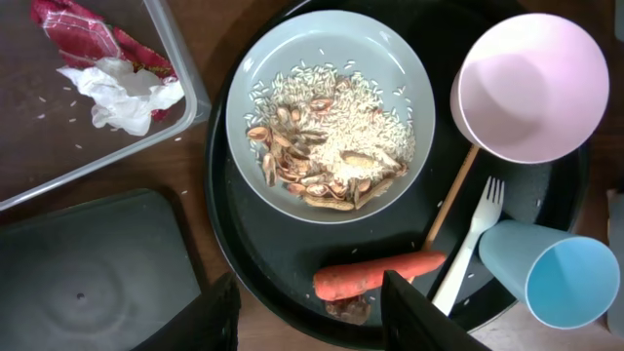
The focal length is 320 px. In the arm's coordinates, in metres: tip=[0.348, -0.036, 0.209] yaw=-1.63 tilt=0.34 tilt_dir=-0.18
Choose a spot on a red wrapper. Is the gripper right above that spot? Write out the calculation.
Red wrapper: pixel (79, 30)
Where the gripper would land: (302, 185)
Error right in the picture: about -0.189 m
Error up in the picture: about 0.132 m
Picture right, in the arm's axes = (cos(yaw), sin(yaw)) = (cos(-1.63), sin(-1.63)) = (-0.059, -0.998)
Picture up, in the arm's axes = (-sin(yaw), cos(yaw)) = (0.998, -0.059)
Move = error right * picture right + error up * picture up = -0.189 * (-0.059, -0.998) + 0.132 * (0.998, -0.059) = (0.143, 0.181) m
Target = tip + move = (0.348, -0.036) + (0.143, 0.181) = (0.491, 0.145) m
Distance to move = sqrt(0.143^2 + 0.181^2) = 0.231 m
Lined up (within 0.02 m)? 0.231 >= 0.02, so no
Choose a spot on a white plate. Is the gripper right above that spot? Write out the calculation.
White plate: pixel (331, 108)
Where the gripper would land: (302, 185)
Error right in the picture: about 0.026 m
Error up in the picture: about 0.071 m
Picture right, in the arm's axes = (cos(yaw), sin(yaw)) = (cos(-1.63), sin(-1.63)) = (-0.059, -0.998)
Picture up, in the arm's axes = (-sin(yaw), cos(yaw)) = (0.998, -0.059)
Move = error right * picture right + error up * picture up = 0.026 * (-0.059, -0.998) + 0.071 * (0.998, -0.059) = (0.069, -0.030) m
Target = tip + move = (0.348, -0.036) + (0.069, -0.030) = (0.417, -0.066) m
Distance to move = sqrt(0.069^2 + (-0.030)^2) = 0.075 m
Lined up (within 0.02 m)? 0.075 >= 0.02, so no
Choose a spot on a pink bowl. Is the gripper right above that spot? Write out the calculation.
Pink bowl: pixel (531, 82)
Where the gripper would land: (302, 185)
Error right in the picture: about 0.215 m
Error up in the picture: about 0.099 m
Picture right, in the arm's axes = (cos(yaw), sin(yaw)) = (cos(-1.63), sin(-1.63)) = (-0.059, -0.998)
Picture up, in the arm's axes = (-sin(yaw), cos(yaw)) = (0.998, -0.059)
Move = error right * picture right + error up * picture up = 0.215 * (-0.059, -0.998) + 0.099 * (0.998, -0.059) = (0.086, -0.220) m
Target = tip + move = (0.348, -0.036) + (0.086, -0.220) = (0.434, -0.256) m
Distance to move = sqrt(0.086^2 + (-0.220)^2) = 0.236 m
Lined up (within 0.02 m)? 0.236 >= 0.02, so no
